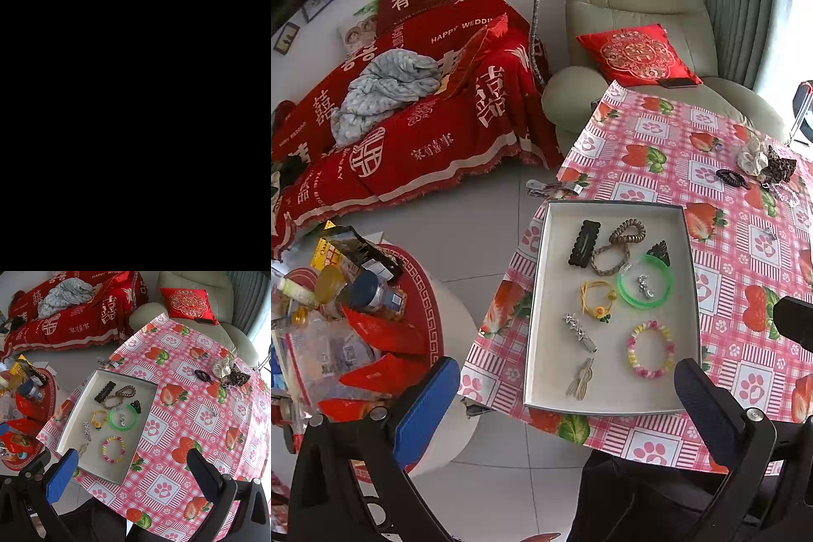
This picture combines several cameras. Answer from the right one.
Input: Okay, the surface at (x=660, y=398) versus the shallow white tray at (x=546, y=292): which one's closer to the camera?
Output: The surface at (x=660, y=398).
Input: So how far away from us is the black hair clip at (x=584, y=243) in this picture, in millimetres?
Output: 367 mm.
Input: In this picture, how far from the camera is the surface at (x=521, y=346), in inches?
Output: 13.0 in.
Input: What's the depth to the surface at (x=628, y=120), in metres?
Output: 0.499 m.
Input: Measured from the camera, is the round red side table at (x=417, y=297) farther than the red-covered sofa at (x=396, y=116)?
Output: No.
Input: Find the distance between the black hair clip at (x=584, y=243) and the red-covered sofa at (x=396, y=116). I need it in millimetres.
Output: 1243 mm.
